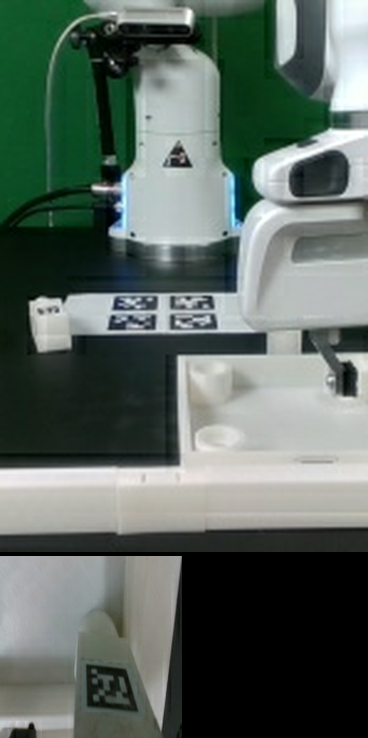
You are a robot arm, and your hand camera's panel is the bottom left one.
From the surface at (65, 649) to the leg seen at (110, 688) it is 6.5 centimeters.
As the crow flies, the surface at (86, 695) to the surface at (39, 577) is 7.2 centimeters.
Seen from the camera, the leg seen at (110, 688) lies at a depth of 7.7 centimeters.
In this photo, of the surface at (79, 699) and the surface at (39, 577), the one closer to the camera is the surface at (79, 699).
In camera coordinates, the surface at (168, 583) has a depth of 10.0 centimeters.
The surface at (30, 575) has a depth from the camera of 12.1 centimeters.
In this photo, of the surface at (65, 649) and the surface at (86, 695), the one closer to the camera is the surface at (86, 695).
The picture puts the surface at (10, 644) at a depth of 13.2 centimeters.
